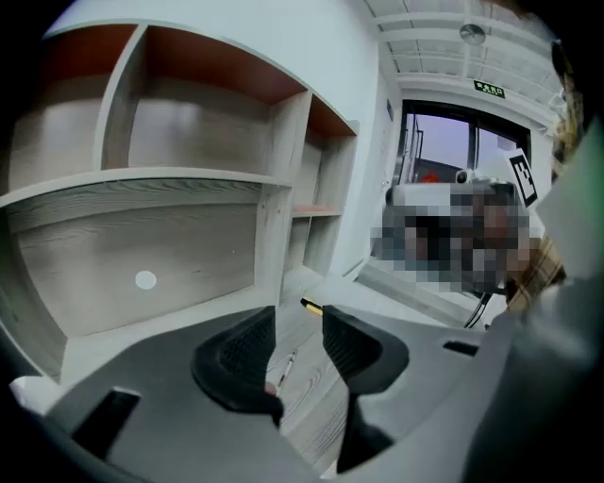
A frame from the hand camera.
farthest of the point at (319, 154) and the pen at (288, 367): the point at (319, 154)
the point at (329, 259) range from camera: 54.9 cm
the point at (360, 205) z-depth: 95.7 cm
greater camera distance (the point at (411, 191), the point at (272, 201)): the point at (272, 201)
